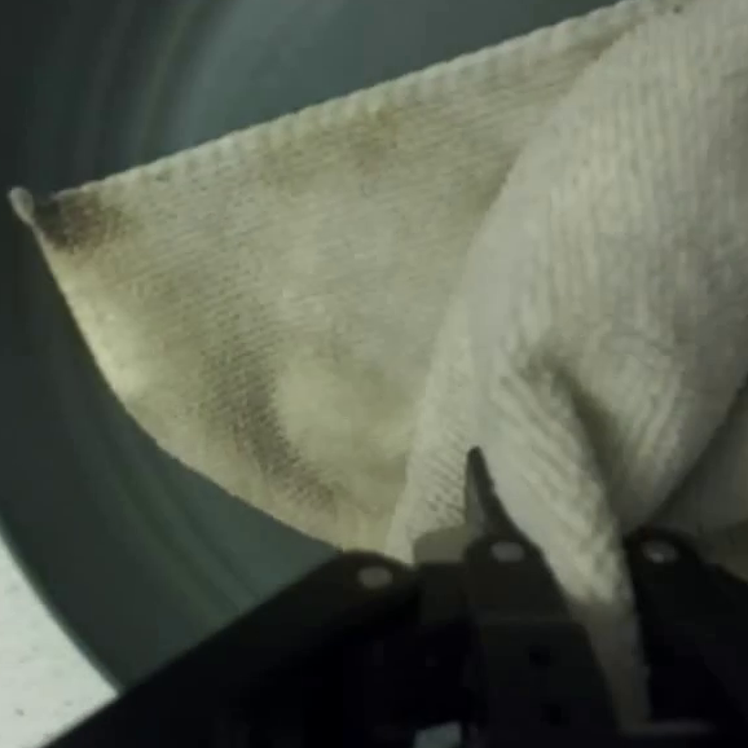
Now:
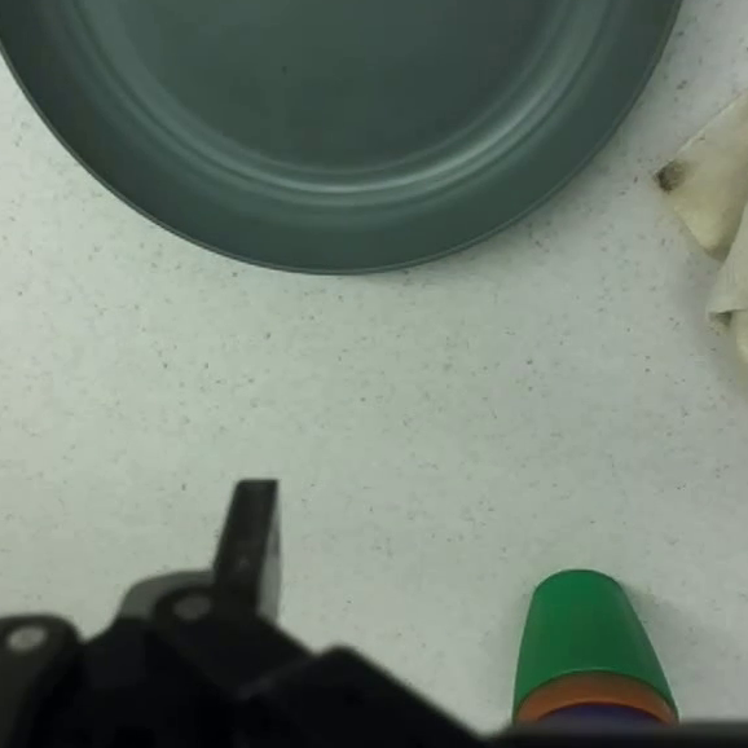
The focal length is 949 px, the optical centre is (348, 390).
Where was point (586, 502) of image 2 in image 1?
out of view
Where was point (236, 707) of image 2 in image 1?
on the gripper
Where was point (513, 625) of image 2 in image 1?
out of view
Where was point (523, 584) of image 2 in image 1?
out of view
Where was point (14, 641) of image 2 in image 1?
on the gripper
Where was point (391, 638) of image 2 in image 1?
out of view
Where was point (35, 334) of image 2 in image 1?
out of view
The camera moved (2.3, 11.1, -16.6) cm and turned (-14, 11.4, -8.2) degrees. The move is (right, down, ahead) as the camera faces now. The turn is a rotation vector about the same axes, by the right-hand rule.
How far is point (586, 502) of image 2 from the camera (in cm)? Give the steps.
Same point in image 1: out of view, so can't triangulate
Depth by eye ≈ 48.4 cm
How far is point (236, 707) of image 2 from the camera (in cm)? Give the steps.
Same point in image 1: it moves with the camera, so can't triangulate
Depth by eye ≈ 9.6 cm
